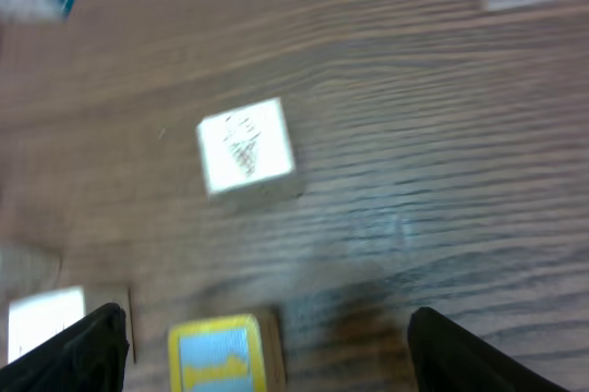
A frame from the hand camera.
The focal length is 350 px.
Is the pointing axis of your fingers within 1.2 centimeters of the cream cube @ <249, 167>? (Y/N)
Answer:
N
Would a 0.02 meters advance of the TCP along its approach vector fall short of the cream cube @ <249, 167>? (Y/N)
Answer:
Y
